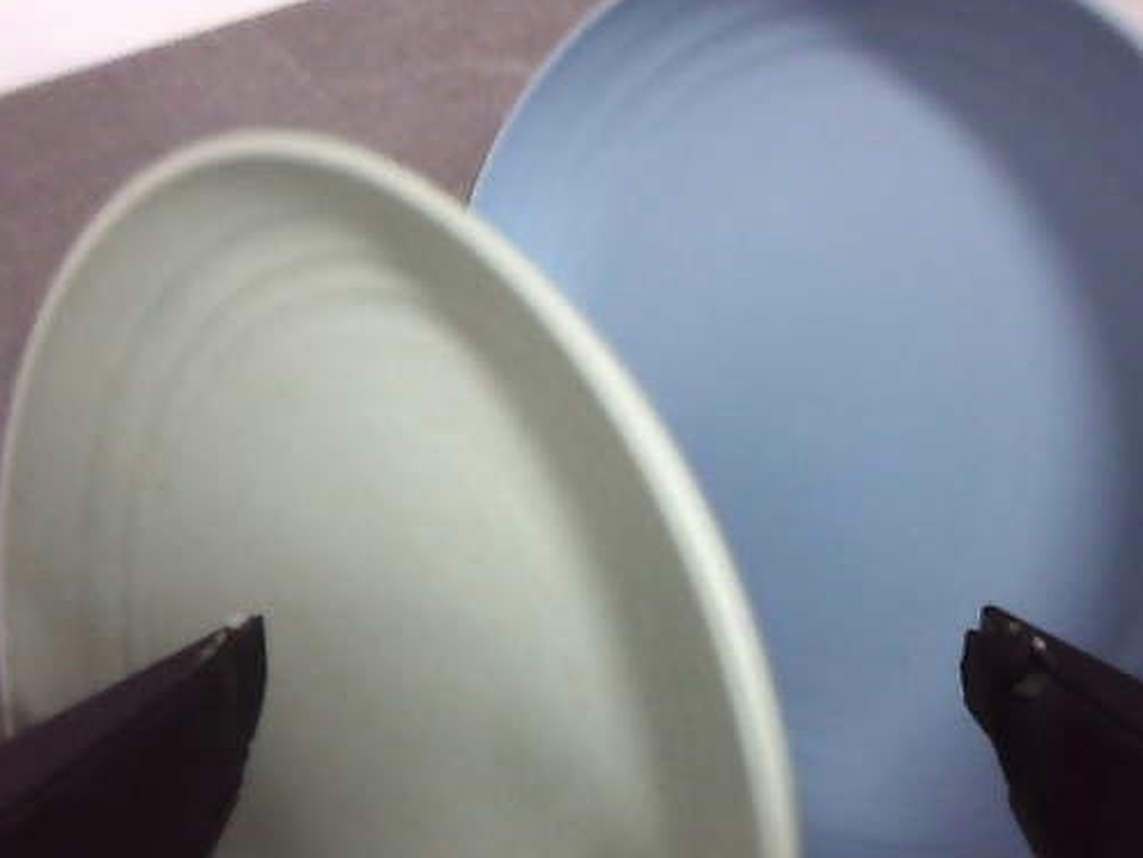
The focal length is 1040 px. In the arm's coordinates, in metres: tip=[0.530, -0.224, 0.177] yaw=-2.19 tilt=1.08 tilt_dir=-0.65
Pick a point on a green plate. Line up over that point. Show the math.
Green plate: pixel (364, 599)
Spot straight below the gripper: (615, 731)
Gap right in the image ≈ -0.044 m
Gap up in the image ≈ 0.035 m
Image right, in the arm's axes = (cos(yaw), sin(yaw)) = (cos(-2.19), sin(-2.19)) = (-0.580, -0.814)
Image up, in the arm's axes = (-sin(yaw), cos(yaw)) = (0.814, -0.580)
Move = gap right × image right + gap up × image up = -0.044 × (-0.580, -0.814) + 0.035 × (0.814, -0.580) = (0.054, 0.016) m
Goal = tip + move = (0.530, -0.224) + (0.054, 0.016) = (0.584, -0.208) m
Distance to move = √(0.054² + 0.016²) = 0.056 m
Lined up already (within 0.02 m)? 0.056 ≥ 0.02, so no
